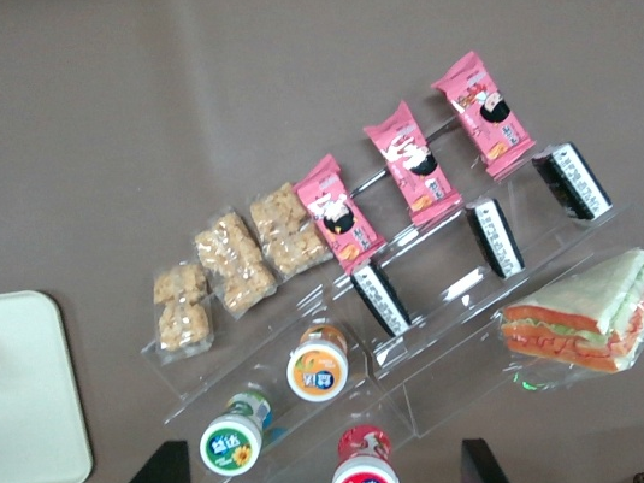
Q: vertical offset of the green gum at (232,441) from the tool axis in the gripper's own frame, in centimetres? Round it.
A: 13 down
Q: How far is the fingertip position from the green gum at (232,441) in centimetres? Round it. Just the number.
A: 31
